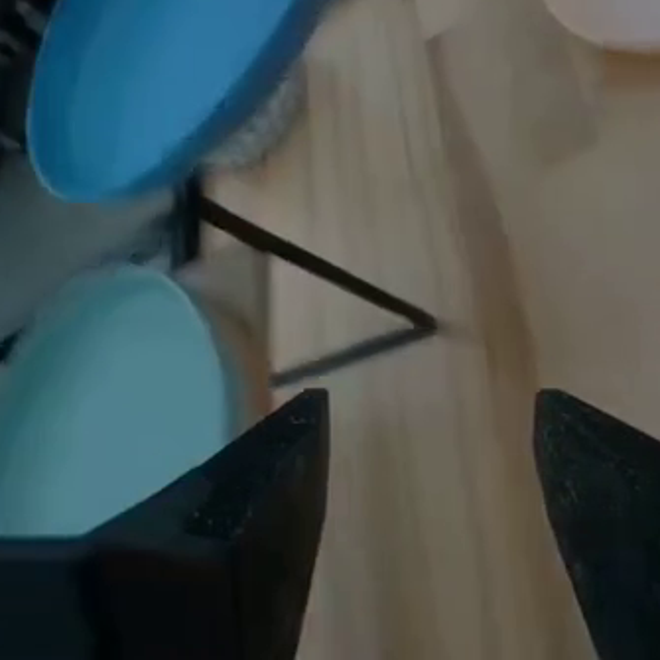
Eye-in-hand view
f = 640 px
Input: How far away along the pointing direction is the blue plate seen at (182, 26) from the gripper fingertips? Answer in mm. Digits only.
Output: 208
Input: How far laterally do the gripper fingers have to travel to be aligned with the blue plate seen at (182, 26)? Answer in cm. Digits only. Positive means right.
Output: -10.1
